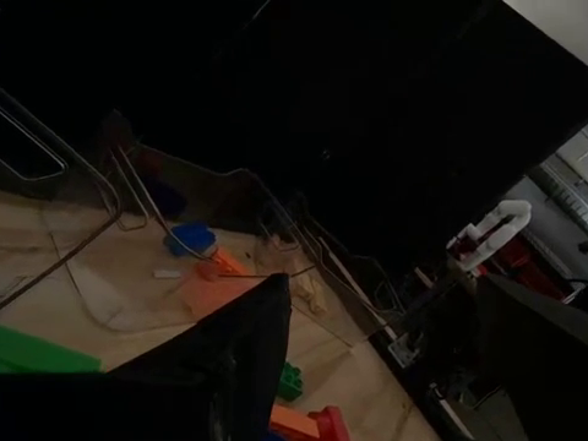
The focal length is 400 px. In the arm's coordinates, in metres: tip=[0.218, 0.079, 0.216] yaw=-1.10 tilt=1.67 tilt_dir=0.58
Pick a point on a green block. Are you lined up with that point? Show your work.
Green block: at (290, 384)
Going straight down, the gripper lands: below the picture
Error right in the picture ≈ 0.114 m
Error up in the picture ≈ 0.285 m
Picture right, in the arm's axes = (cos(yaw), sin(yaw)) = (cos(-1.10), sin(-1.10)) = (0.454, -0.891)
Picture up, in the arm's axes = (-sin(yaw), cos(yaw)) = (0.891, 0.454)
Move = error right × picture right + error up × picture up = 0.114 × (0.454, -0.891) + 0.285 × (0.891, 0.454) = (0.306, 0.028) m
Goal = tip + move = (0.218, 0.079) + (0.306, 0.028) = (0.524, 0.107) m
Length of the move = √(0.306² + 0.028²) = 0.307 m
Lined up (within 0.02 m)? 0.307 ≥ 0.02, so no
